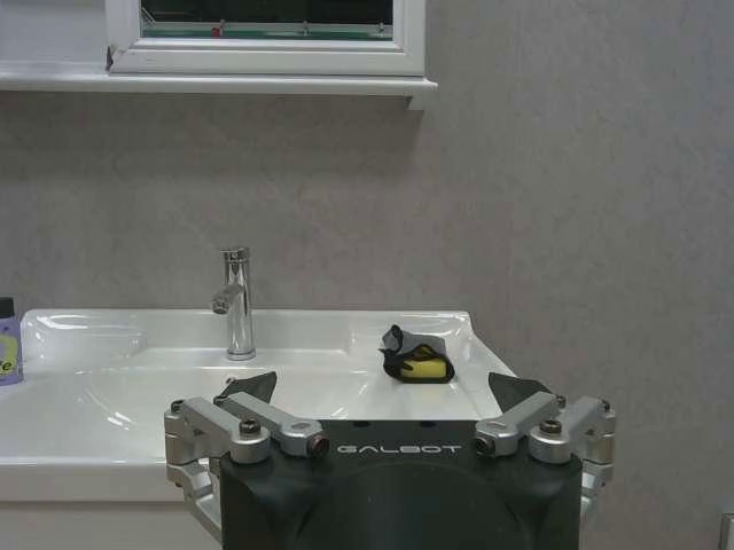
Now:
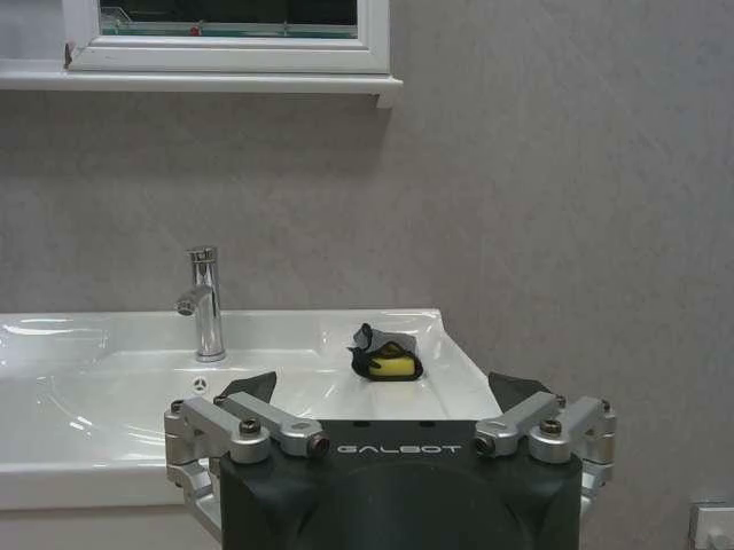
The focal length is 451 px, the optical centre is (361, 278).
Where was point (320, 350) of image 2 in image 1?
[349, 350]
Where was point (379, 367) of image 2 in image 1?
[411, 369]
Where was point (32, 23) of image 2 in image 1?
[74, 26]
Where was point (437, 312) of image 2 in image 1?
[466, 314]
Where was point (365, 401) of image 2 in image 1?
[396, 403]
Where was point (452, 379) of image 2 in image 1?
[486, 383]
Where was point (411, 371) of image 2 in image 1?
[442, 374]
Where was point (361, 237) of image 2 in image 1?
[391, 239]
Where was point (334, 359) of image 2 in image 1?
[363, 360]
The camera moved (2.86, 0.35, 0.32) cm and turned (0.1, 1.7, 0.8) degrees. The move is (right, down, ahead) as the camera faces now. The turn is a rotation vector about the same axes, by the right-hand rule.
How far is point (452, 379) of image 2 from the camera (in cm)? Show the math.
Match in image 1: (486, 383)
Lens distortion: small
With the camera's turn undone = (486, 383) rotated by (-0.1, -1.7, -0.8) degrees = (473, 381)
Disparity in x = 473 - 452 = 21 px
Pixels from centre = 473 - 361 = 112 px
Depth = (focal length * move right - pixels from centre * move ahead) / disparity = (451 * 2.86 - 112 * 0.32) / 21 = (1289.86 - 35.84) / 21 = 1254.02 / 21 = 59.7 cm
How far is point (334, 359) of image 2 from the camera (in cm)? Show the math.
Match in image 1: (363, 360)
Lens distortion: small
With the camera's turn undone = (363, 360) rotated by (-0.1, -1.7, -0.8) degrees = (351, 361)
Disparity in x = 351 - 334 = 17 px
Pixels from centre = 351 - 361 = -10 px
Depth = (focal length * move right - pixels from centre * move ahead) / disparity = (451 * 2.86 - (-10) * 0.32) / 17 = (1289.86 - (-3.2)) / 17 = 1293.06 / 17 = 76.1 cm
